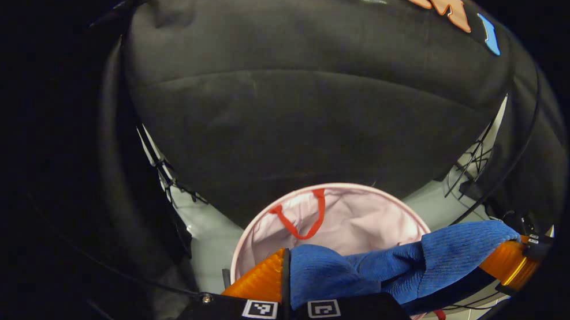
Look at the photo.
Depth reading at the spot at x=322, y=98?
about 44.2 cm

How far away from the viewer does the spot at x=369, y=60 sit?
about 36.1 cm

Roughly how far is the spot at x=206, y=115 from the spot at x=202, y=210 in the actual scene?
about 58.4 cm

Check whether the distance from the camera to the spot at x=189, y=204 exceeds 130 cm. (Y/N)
N

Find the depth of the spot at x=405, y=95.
about 41.4 cm

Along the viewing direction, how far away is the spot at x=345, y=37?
about 32.5 cm

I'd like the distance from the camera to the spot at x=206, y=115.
about 42.6 cm

